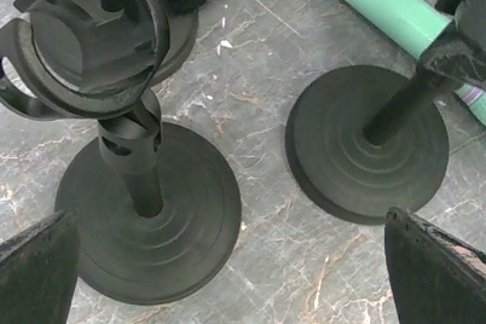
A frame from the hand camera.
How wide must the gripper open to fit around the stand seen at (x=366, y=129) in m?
0.107 m
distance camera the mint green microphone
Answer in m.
0.353 m
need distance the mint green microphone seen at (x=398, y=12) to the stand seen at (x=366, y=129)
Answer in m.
0.086 m
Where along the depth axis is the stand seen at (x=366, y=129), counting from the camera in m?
0.335 m
